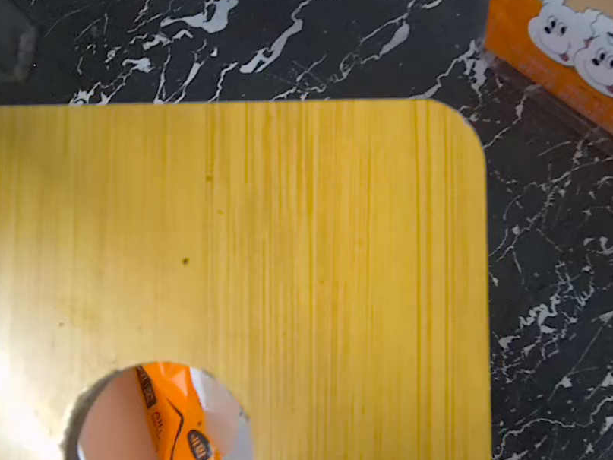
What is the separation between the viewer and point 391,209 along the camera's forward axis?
0.340 ft

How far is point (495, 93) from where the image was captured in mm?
316

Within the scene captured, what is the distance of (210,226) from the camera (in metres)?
0.11

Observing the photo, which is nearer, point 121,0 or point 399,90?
point 399,90

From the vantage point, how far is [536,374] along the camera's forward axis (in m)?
0.25

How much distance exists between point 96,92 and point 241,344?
1.095 ft

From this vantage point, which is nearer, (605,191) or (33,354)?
(33,354)

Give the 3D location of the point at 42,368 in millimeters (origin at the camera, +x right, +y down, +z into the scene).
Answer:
(-49, 25, 102)

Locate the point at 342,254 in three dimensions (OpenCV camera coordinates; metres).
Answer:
(0.008, 0.005, 0.104)

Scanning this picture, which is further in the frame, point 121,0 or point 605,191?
point 121,0

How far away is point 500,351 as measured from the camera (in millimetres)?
263

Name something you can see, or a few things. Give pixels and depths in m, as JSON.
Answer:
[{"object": "yellow slotted lid", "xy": [173, 260], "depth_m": 0.105}]

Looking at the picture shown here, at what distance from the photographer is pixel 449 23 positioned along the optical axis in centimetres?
34.0

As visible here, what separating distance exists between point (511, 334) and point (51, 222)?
0.758 feet

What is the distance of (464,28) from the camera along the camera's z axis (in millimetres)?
336

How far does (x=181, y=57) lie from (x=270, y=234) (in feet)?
1.01

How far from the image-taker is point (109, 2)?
0.41 meters

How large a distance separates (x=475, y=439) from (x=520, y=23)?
25.2cm
